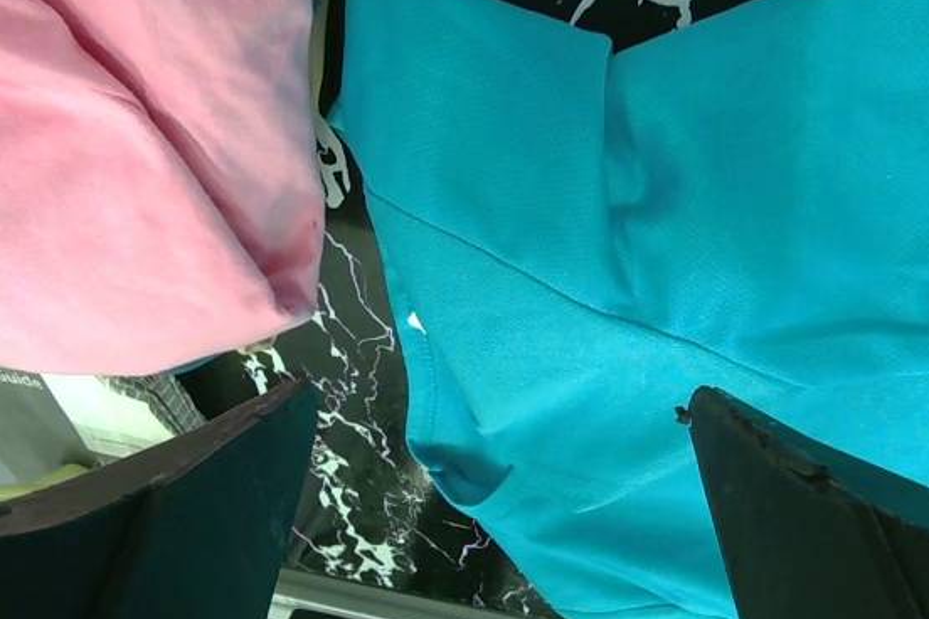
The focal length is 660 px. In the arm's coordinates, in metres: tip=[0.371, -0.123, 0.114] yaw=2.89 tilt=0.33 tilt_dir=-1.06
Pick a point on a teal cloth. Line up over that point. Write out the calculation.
Teal cloth: at (781, 202)
Spot straight below the gripper: (546, 278)
Error right in the picture: about 0.061 m
Error up in the picture: about 0.022 m
Picture right, in the arm's axes = (cos(yaw), sin(yaw)) = (cos(2.89), sin(2.89)) = (-0.969, 0.249)
Picture up, in the arm's axes = (-sin(yaw), cos(yaw)) = (-0.249, -0.969)
Move = error right * picture right + error up * picture up = 0.061 * (-0.969, 0.249) + 0.022 * (-0.249, -0.969) = (-0.065, -0.006) m
Target = tip + move = (0.371, -0.123) + (-0.065, -0.006) = (0.306, -0.129) m
Distance to move = sqrt((-0.065)^2 + (-0.006)^2) = 0.065 m
Lined up before the move (within 0.02 m)? 0.065 >= 0.02, so no
